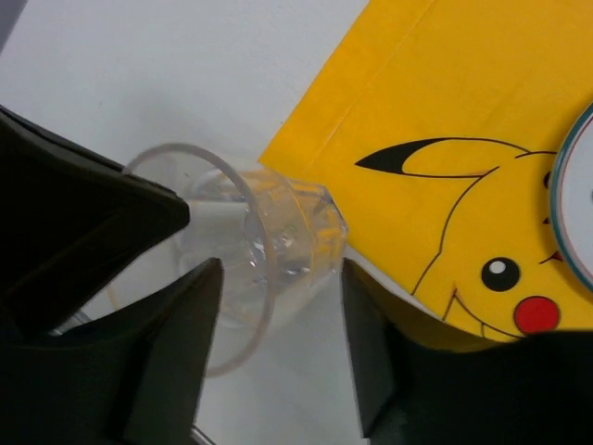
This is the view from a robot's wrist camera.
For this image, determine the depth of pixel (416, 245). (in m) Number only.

0.311

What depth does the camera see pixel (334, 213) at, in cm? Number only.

32.2

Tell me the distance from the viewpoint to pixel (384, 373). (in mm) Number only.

83

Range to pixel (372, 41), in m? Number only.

0.304

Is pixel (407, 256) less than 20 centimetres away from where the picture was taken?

nope

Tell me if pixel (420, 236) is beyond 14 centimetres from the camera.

yep

